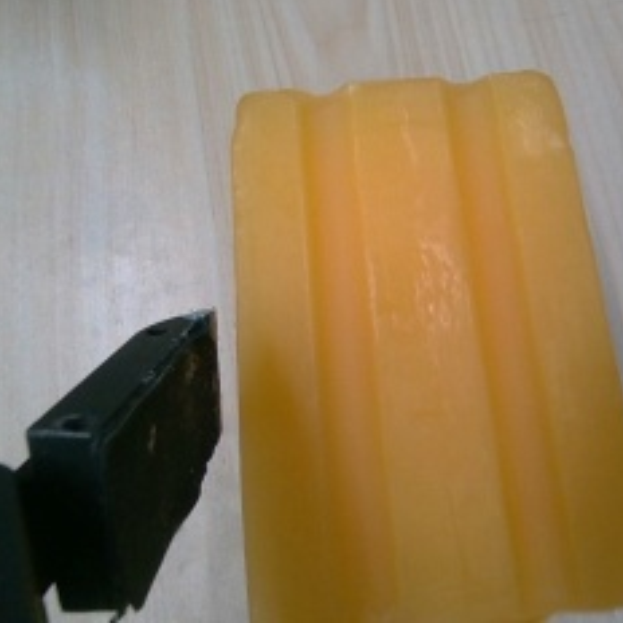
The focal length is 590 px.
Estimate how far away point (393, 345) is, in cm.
11.0
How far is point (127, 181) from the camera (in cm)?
21.6
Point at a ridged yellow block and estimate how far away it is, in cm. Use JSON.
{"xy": [444, 498], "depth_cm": 10.3}
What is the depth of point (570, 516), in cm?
10.3
